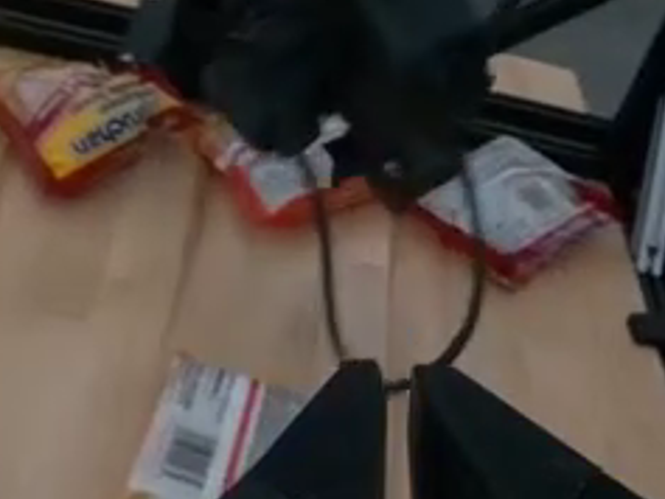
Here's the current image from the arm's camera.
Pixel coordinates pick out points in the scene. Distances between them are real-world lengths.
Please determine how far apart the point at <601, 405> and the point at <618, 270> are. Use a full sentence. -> From the point at <601, 405> to the point at <618, 270> it is 14.8 centimeters.
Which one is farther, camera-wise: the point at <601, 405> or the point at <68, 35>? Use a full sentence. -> Of the two, the point at <601, 405> and the point at <68, 35>, the farther is the point at <68, 35>.
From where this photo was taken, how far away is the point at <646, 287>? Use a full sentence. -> The z-distance from the camera to the point at <646, 287> is 69.8 centimeters.
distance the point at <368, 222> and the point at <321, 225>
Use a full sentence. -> The distance separating the point at <368, 222> and the point at <321, 225> is roughly 4.7 centimeters.
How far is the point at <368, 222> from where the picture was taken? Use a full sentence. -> The range from the camera to the point at <368, 222> is 67.3 centimeters.
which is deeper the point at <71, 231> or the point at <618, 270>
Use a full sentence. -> Of the point at <71, 231> and the point at <618, 270>, the more remote from the camera is the point at <618, 270>.
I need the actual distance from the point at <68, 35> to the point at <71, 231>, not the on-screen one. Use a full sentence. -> A straight line from the point at <68, 35> to the point at <71, 231> would be 22.5 centimeters long.
